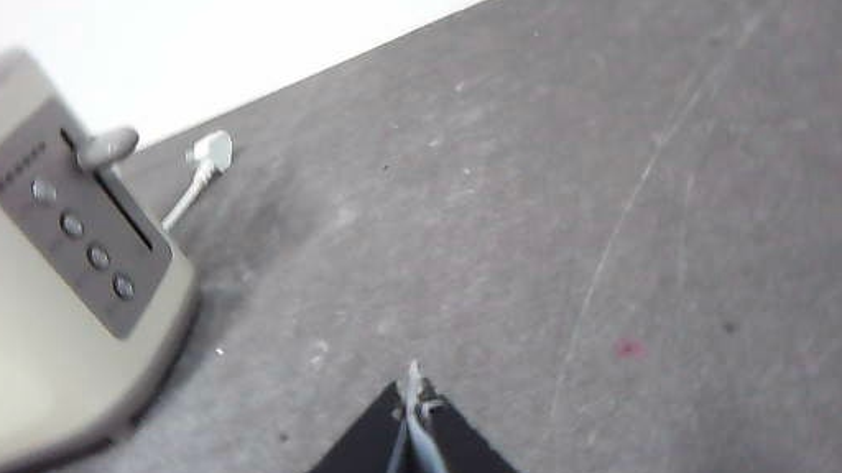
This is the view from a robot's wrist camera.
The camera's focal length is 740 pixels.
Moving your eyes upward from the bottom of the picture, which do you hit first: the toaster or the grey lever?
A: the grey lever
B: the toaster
B
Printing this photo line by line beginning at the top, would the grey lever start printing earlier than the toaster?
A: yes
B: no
A
